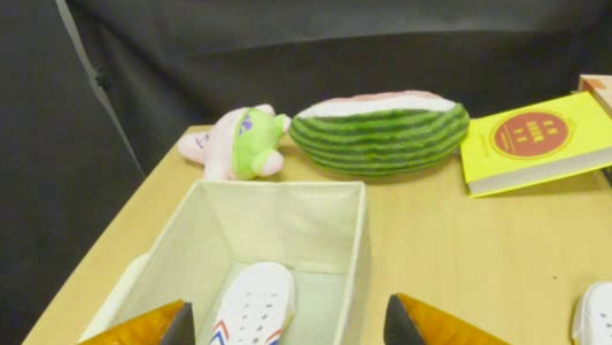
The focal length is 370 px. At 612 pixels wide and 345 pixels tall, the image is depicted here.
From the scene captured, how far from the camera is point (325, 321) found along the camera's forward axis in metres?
0.393

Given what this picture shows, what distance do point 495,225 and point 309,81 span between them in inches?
21.37

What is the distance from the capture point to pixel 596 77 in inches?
21.36

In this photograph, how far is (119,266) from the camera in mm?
534

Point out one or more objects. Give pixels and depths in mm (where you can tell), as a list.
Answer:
- storage box (346, 281)
- wooden table (494, 258): 440 mm

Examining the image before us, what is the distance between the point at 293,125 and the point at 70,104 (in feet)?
2.220

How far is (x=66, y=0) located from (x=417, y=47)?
3.170 feet

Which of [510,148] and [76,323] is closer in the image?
[76,323]

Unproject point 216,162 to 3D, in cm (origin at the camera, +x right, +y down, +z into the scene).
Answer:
(-16.0, -1.9, 64.9)

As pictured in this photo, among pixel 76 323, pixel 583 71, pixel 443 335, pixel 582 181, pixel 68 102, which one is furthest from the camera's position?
pixel 68 102

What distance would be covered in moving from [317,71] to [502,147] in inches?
17.61

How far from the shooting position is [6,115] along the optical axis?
69.4cm

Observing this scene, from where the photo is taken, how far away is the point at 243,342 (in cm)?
34.1

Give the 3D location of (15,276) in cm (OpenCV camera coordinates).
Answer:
(-79.3, 34.4, 74.3)

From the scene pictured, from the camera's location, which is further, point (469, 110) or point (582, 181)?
point (469, 110)

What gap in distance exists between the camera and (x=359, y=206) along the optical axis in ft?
1.099

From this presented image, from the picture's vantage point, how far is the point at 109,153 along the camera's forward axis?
1018mm

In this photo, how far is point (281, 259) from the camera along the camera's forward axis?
0.452 metres
